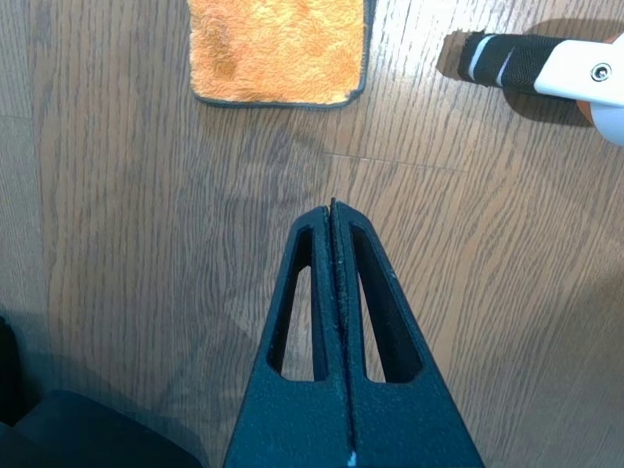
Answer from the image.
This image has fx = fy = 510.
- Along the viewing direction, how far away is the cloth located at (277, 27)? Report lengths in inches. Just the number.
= 15.3
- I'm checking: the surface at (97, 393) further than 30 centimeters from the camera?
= Yes.
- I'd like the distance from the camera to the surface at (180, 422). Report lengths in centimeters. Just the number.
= 53.8
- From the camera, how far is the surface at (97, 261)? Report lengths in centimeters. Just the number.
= 46.9
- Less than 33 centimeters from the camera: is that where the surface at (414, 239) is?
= No.
